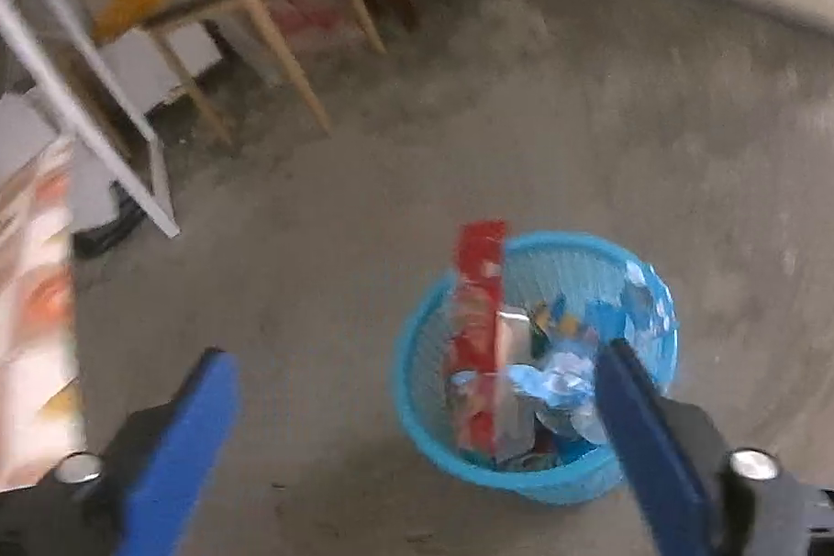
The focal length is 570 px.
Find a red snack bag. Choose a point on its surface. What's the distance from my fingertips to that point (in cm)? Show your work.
Where the fingertips would meet: at (416, 363), depth ≈ 12.9 cm
Red snack bag: at (475, 301), depth ≈ 42.7 cm
Forward = object depth - fingertip depth = 42.7 - 12.9 = 29.8 cm
Right of the fingertips ≈ 4.8 cm
Down from the fingertips ≈ 3.5 cm
Straight-line distance = sqrt(forward^2 + right^2 + down^2) = sqrt(29.8^2 + 4.8^2 + 3.5^2) = 30.4 cm
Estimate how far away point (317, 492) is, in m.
0.64
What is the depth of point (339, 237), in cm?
98.2
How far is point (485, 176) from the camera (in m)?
0.95
